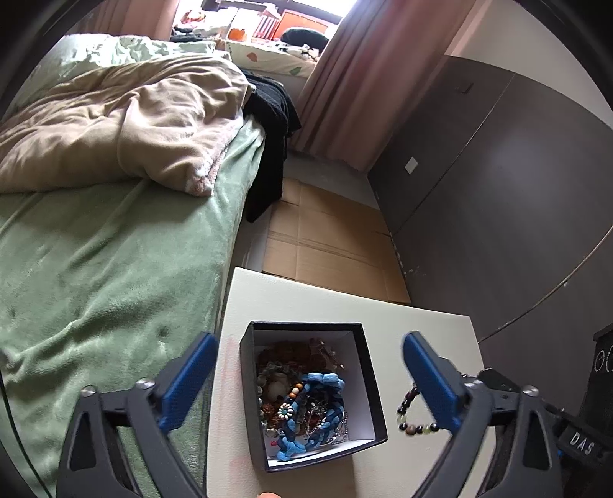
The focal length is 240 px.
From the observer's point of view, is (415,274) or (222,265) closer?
(222,265)

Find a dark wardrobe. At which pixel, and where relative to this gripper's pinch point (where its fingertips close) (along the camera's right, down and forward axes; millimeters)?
(498,192), offset (716, -315, 510)

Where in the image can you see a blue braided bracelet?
(322,383)

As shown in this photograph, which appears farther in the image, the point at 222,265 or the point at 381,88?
the point at 381,88

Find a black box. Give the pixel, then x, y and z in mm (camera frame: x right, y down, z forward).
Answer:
(374, 383), at (57, 102, 182)

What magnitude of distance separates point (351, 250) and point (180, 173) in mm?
895

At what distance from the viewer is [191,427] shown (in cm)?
15.0

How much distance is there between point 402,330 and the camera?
12.10 inches

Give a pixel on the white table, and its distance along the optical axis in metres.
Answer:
[307,299], 0.278 metres

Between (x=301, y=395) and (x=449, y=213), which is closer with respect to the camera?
(x=301, y=395)

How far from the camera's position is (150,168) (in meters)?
0.247

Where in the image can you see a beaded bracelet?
(414, 429)

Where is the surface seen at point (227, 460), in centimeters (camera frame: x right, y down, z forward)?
(-6.8, 16.4, 14.0)

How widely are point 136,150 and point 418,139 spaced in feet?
4.621

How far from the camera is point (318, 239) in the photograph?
104.0 centimetres

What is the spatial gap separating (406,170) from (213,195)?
123.7cm

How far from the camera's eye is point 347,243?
1.097 meters

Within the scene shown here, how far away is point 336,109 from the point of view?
4.008 feet

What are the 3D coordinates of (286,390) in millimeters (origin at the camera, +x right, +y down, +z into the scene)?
(-19, 110, 188)

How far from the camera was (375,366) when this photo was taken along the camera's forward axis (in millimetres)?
258

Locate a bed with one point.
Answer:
(96, 268)

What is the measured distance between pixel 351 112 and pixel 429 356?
154.2 centimetres

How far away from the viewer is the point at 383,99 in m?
1.149
